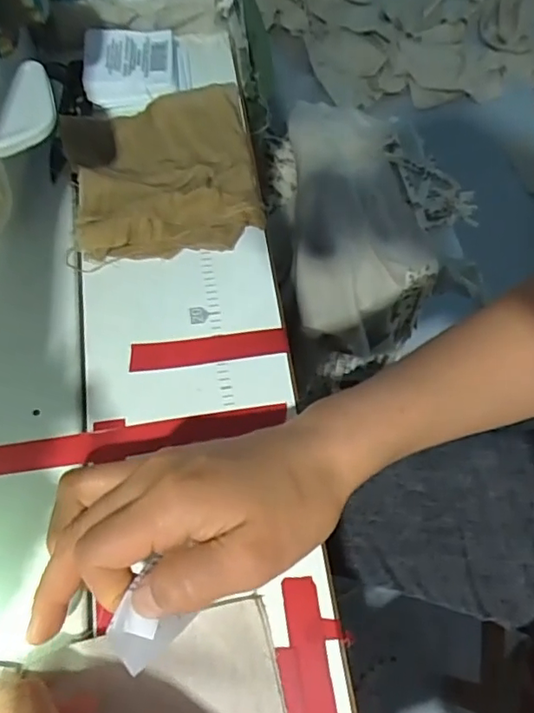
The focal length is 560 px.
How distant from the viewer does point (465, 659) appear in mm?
944

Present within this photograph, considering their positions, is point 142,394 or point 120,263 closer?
point 142,394

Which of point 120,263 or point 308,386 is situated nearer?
point 120,263

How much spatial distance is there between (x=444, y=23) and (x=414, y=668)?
5.284 ft

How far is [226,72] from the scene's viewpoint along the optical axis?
0.416m

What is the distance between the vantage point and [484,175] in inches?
55.08

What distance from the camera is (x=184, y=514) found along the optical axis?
0.746 feet

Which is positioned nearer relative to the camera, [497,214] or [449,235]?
[449,235]

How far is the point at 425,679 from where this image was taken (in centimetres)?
93.0

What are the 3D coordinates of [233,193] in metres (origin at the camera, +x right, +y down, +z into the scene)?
(-0.022, -0.108, 0.373)

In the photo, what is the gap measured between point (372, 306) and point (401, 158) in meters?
0.234

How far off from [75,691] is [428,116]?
154.1 cm

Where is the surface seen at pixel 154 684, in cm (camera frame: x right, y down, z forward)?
(-5.2, 15.3, 26.3)

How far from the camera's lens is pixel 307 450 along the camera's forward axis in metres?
0.257

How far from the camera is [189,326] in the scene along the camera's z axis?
1.122 ft

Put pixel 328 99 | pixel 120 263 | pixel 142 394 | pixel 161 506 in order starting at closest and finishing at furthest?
pixel 161 506 → pixel 142 394 → pixel 120 263 → pixel 328 99

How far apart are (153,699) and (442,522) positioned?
284 millimetres

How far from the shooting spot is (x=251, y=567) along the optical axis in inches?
8.81

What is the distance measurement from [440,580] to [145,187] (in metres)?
0.391

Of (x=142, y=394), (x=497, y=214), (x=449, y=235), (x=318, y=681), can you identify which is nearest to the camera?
(x=318, y=681)

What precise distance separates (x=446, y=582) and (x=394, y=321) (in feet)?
1.289

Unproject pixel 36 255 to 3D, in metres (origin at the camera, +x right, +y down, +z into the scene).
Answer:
(-0.158, -0.069, 0.385)

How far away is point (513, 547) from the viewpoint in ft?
1.505
